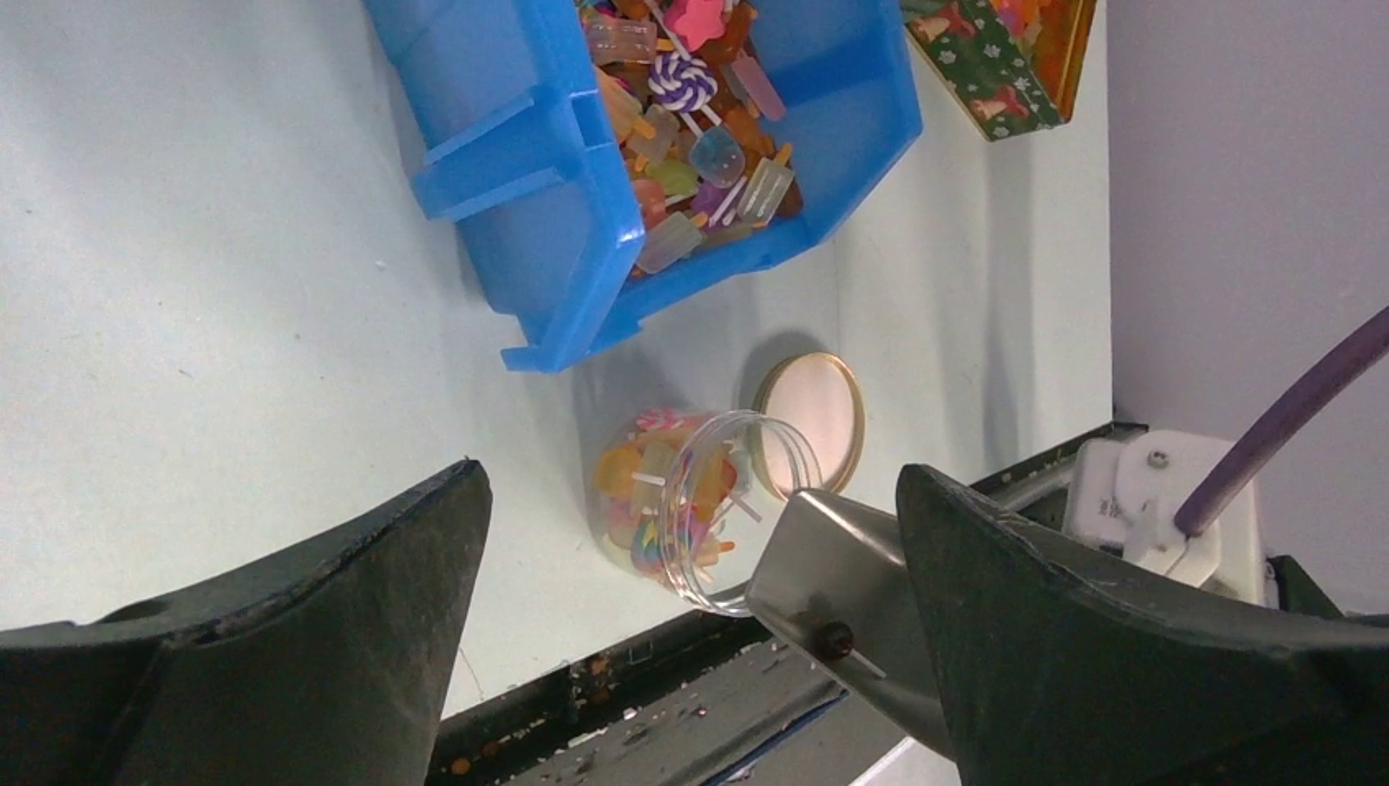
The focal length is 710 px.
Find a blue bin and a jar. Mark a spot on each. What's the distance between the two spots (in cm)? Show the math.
Blue bin: at (523, 176), depth ≈ 19.2 cm
Jar: at (701, 474), depth ≈ 28.7 cm
Offset across the image ≈ 10.4 cm
Depth offset = 28.7 - 19.2 = 9.5 cm
Straight-line distance = √(offset across the image² + depth offset²) = √(10.4² + 9.5²) = 14.1 cm
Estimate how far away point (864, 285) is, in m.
0.429
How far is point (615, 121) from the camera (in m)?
0.257
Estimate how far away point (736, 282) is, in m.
0.359
